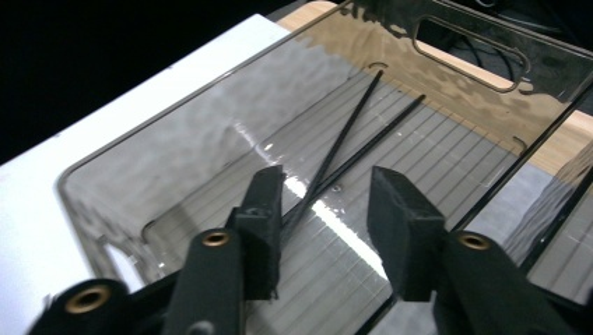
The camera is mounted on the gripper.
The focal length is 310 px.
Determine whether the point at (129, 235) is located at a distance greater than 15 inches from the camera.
no

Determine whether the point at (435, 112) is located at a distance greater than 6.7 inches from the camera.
yes

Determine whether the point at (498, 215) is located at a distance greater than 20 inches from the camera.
no

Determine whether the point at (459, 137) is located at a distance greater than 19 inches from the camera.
no

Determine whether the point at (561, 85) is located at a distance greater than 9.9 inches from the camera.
no

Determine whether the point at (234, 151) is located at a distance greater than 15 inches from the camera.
no

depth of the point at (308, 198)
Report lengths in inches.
~8.5 inches

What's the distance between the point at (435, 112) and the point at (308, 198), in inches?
~5.1 inches

